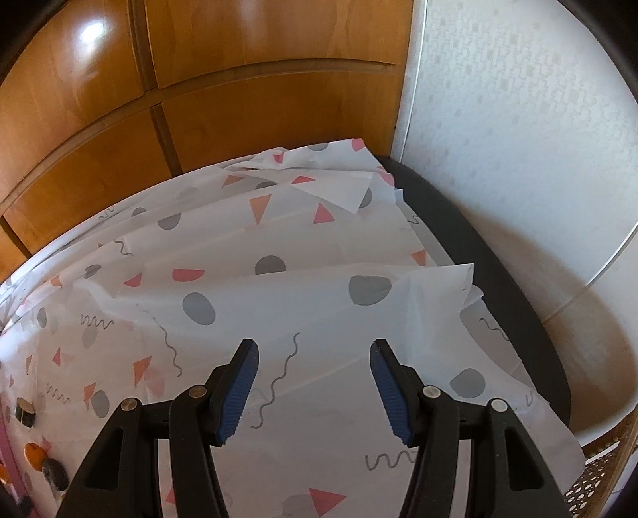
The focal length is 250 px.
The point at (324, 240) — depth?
0.256 meters.
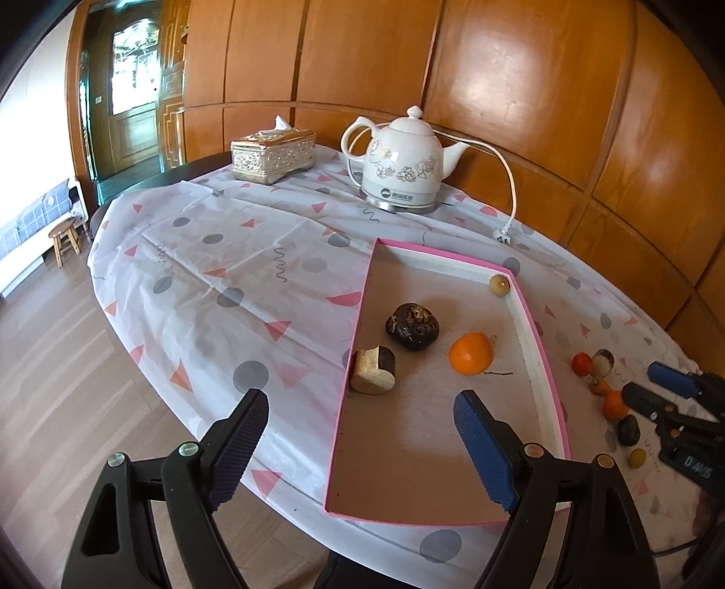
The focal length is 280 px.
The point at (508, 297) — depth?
0.322 meters.
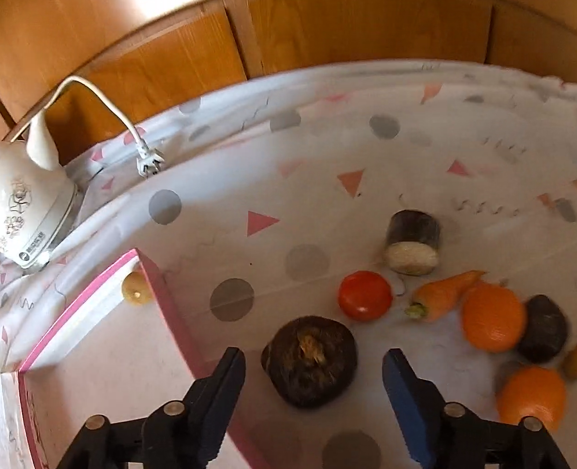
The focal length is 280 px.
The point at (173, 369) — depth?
0.151 meters.
